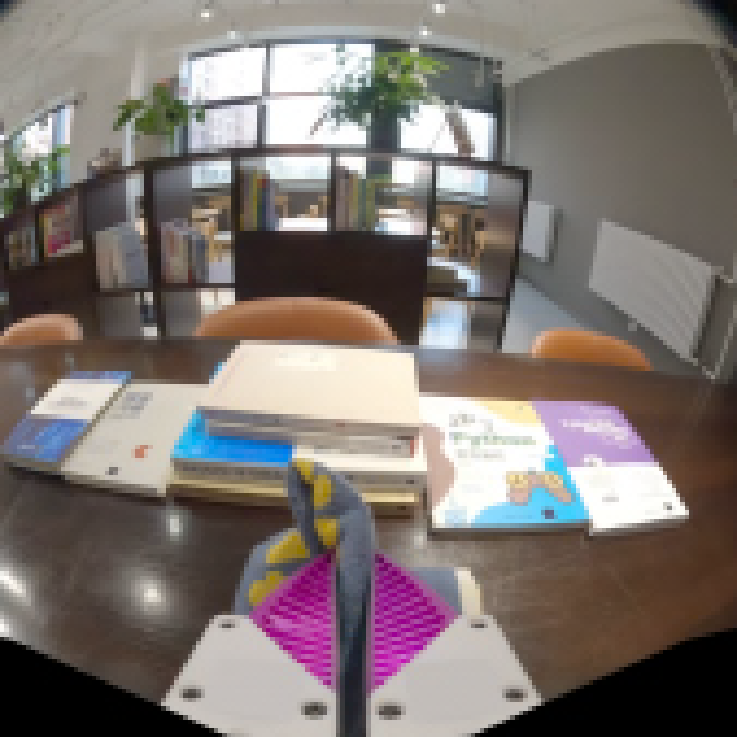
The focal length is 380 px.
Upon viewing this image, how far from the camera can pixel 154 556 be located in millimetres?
286

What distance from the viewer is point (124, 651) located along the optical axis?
0.191m

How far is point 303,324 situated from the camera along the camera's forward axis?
30.30 inches

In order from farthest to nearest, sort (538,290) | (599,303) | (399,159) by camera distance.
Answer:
(538,290)
(599,303)
(399,159)

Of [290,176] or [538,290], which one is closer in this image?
[538,290]

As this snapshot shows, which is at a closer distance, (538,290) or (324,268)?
(324,268)

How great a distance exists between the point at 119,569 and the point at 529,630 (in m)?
0.378

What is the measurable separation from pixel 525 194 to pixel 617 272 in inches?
80.09

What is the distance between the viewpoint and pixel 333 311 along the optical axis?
0.783 metres

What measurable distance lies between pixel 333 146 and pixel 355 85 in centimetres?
31.4

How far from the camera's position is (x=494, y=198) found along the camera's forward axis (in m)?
1.608

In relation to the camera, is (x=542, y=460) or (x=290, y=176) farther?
(x=290, y=176)

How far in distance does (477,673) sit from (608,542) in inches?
14.88

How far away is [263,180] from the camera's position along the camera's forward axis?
51.86 inches

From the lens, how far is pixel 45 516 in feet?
0.942

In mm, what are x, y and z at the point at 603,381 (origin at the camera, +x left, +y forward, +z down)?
(-483, 674, 15)

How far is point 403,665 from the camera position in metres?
0.072

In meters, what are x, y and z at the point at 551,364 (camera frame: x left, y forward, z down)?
(-0.373, 0.717, -0.016)

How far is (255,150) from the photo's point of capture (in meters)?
1.221

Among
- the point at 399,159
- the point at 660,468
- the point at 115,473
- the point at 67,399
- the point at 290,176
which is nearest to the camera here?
the point at 115,473

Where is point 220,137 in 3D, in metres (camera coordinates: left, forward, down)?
(2.195, 4.746, -3.632)

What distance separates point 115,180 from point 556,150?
14.206ft

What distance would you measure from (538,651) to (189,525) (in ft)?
1.142
